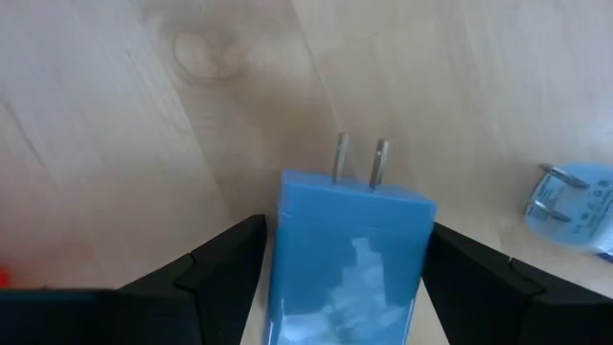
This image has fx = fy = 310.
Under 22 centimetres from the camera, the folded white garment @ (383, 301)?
no folded white garment in view
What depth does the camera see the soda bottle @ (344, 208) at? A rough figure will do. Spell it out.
no soda bottle in view
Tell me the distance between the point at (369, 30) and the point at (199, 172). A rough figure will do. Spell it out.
eight centimetres
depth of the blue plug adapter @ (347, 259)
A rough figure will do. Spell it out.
nine centimetres
